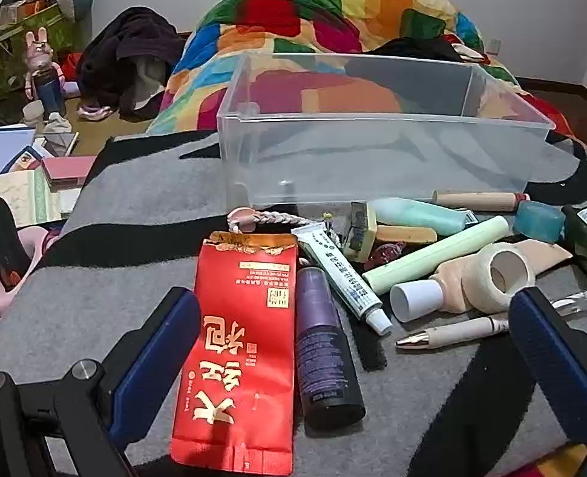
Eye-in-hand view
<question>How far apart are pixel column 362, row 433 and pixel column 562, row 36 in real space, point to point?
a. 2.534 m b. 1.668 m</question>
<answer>a.</answer>
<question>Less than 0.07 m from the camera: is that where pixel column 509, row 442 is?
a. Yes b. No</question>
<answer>b.</answer>
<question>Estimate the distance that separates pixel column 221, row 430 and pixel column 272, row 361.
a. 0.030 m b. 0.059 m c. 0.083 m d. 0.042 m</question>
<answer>d.</answer>
